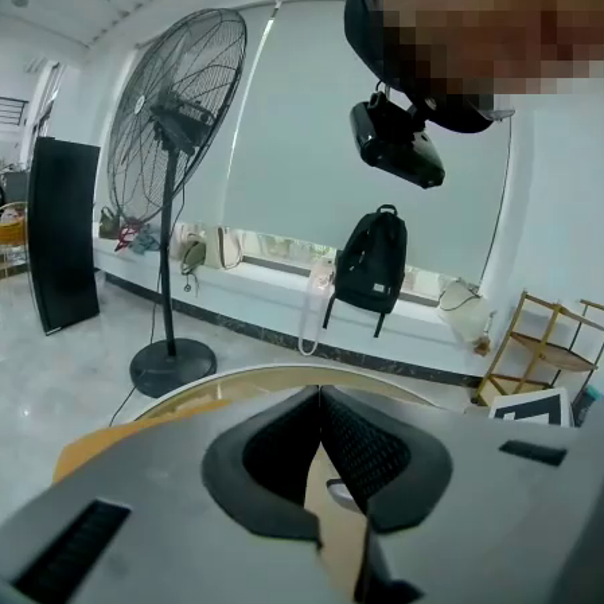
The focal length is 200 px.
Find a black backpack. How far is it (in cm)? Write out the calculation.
Pixel: (371, 262)
Edge pixels: (335, 262), (403, 275)
Apparent size = √((403 − 335)² + (275 − 262)²) = 69 px
Actual size ≈ 33.6 cm
Distance = focal length × actual size ÷ apparent size = 200 × 33.6 ÷ 69 = 97.4 cm
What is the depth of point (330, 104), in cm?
88.1
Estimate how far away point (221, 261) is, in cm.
105.6
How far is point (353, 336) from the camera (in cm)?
102.0
